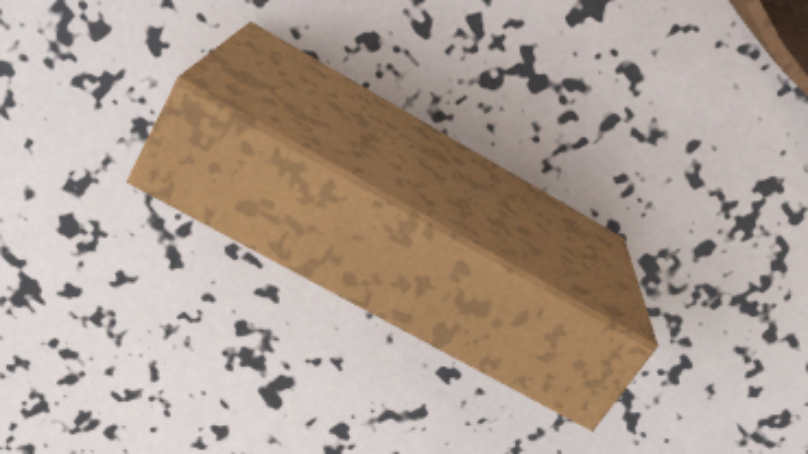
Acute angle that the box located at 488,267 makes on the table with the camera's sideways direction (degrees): 29
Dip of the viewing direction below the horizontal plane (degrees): 67
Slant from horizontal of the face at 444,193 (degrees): 90
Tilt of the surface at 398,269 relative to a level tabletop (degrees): 0
